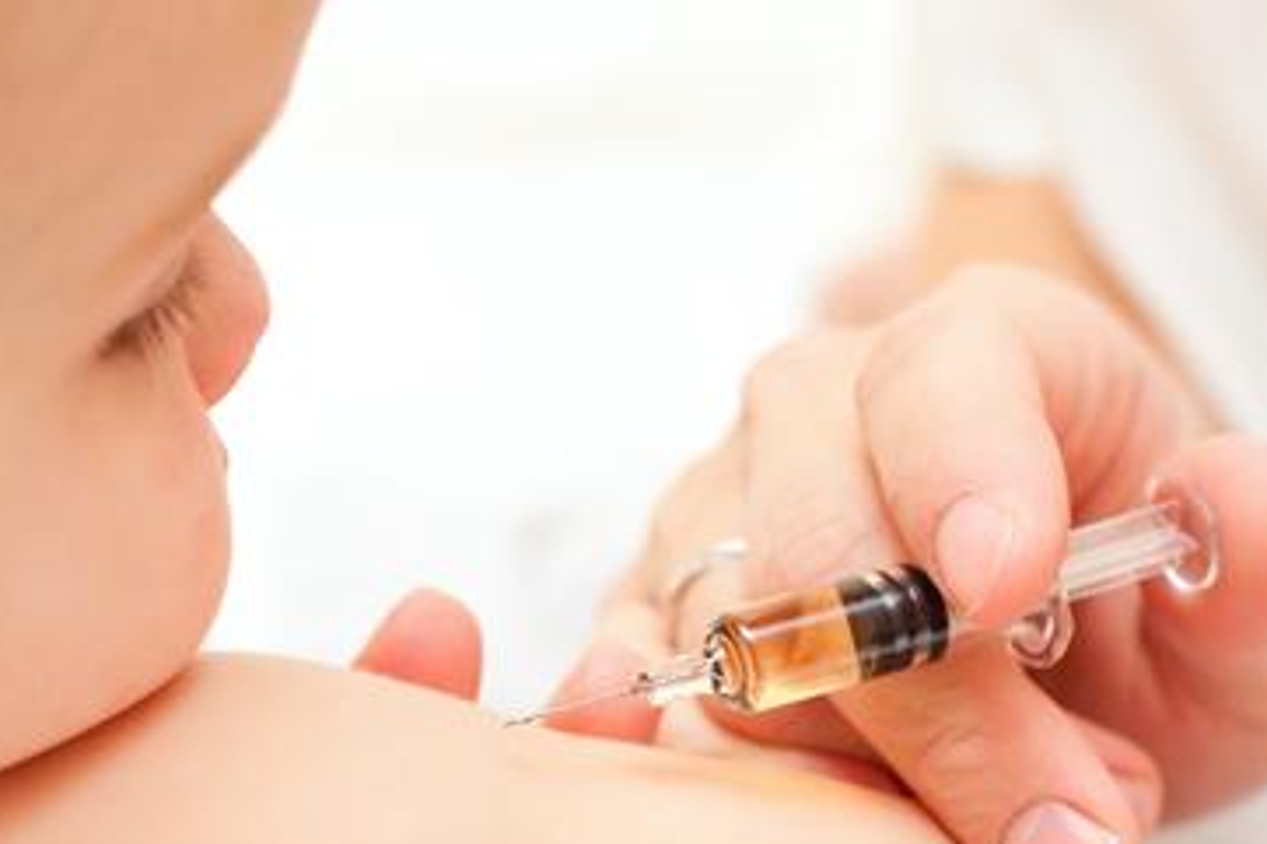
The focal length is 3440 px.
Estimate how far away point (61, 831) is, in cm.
45.8
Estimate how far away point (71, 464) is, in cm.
43.5
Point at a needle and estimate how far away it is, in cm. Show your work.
Position in the image: (642, 688)
Endpoints: (509, 723), (712, 670)
Span in the image = √((712 − 509)² + (723 − 670)²) = 210 px
Real span ≈ 3.1 cm
Depth = focal length × real span ÷ span in the image = 3440 × 3.1 ÷ 210 = 50.8 cm
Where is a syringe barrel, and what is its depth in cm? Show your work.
Position in the image: (827, 639)
Endpoints: (719, 667), (946, 607)
Span in the image = √((946 − 719)² + (667 − 607)²) = 235 px
Real span ≈ 3.4 cm
Depth = focal length × real span ÷ span in the image = 3440 × 3.4 ÷ 235 = 49.8 cm
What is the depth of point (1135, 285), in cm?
69.9
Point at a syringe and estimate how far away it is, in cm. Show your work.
Position in the image: (915, 614)
Endpoints: (523, 719), (1216, 537)
Span in the image = √((1216 − 523)² + (719 − 537)²) = 717 px
Real span ≈ 10.4 cm
Depth = focal length × real span ÷ span in the image = 3440 × 10.4 ÷ 717 = 49.9 cm
